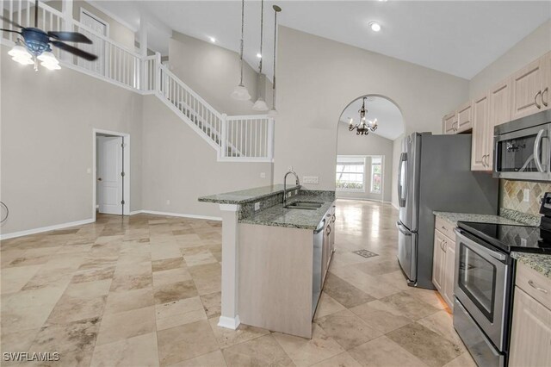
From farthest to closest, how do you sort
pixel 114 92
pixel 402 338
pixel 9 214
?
pixel 114 92 → pixel 9 214 → pixel 402 338

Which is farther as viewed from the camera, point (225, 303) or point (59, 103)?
point (59, 103)

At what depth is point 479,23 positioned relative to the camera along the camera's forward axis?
270 cm

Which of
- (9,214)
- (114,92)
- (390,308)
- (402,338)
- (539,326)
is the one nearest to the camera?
(539,326)

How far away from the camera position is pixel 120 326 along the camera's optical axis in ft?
7.19

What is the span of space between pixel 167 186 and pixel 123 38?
16.3ft

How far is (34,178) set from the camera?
15.7 feet

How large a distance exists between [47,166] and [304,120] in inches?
195

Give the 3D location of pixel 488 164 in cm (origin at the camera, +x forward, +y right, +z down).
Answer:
(250, 204, -18)

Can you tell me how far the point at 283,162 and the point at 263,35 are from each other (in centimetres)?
349

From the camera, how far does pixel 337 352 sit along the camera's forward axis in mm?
1932

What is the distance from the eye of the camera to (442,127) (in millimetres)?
3908

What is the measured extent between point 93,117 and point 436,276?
22.8 ft

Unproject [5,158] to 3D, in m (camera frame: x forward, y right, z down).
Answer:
(4.39, -4.54, -0.41)

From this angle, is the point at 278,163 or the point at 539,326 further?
the point at 278,163

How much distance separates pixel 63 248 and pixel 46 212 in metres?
1.50

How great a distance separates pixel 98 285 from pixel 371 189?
435 inches

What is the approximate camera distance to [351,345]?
2016 mm

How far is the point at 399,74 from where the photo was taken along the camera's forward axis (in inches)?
161

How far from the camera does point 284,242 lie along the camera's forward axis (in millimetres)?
2113

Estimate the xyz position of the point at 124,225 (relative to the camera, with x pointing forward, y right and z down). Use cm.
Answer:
(577, -334, 92)

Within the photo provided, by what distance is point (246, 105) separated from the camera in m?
8.81

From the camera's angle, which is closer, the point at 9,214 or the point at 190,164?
the point at 9,214
